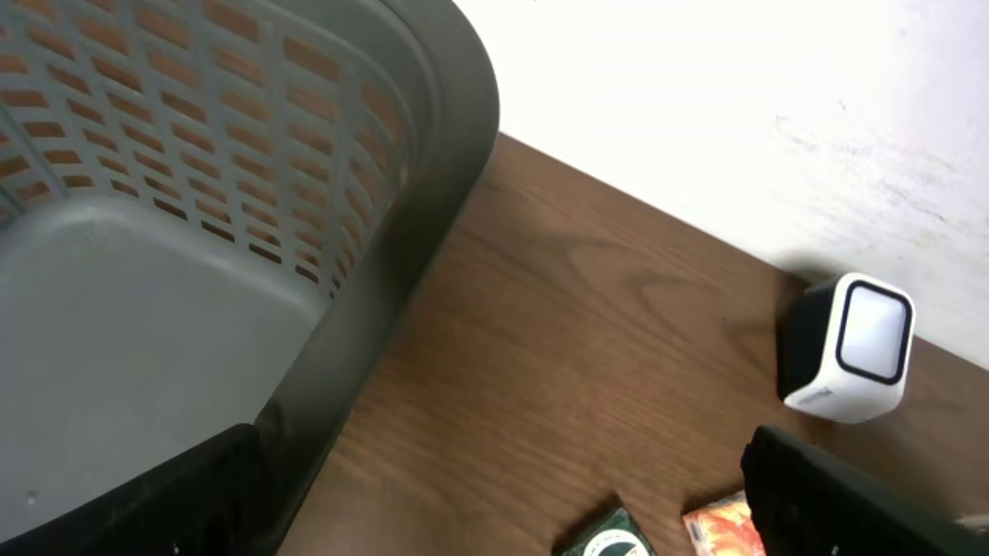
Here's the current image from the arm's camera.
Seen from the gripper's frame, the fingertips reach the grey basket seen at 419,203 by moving 0.9 inches left, 1.1 inches up and 2.7 inches forward.
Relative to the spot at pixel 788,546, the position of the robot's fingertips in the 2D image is higher.
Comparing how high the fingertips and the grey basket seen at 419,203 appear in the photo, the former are lower.
